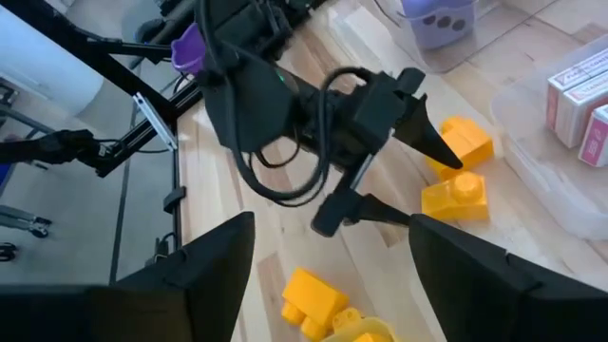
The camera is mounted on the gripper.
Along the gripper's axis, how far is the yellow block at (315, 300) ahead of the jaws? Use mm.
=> About 171 millimetres
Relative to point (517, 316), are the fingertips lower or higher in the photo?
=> Higher
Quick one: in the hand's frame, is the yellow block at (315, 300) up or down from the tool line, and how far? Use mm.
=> 193 millimetres down
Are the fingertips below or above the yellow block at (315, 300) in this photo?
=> Above
